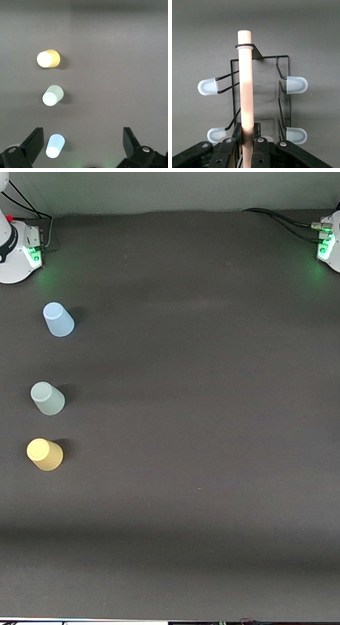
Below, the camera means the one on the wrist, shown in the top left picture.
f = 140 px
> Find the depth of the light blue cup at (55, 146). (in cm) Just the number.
58.0
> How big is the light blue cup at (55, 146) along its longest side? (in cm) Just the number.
10.4
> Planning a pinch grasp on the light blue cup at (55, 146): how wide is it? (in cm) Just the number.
6.6
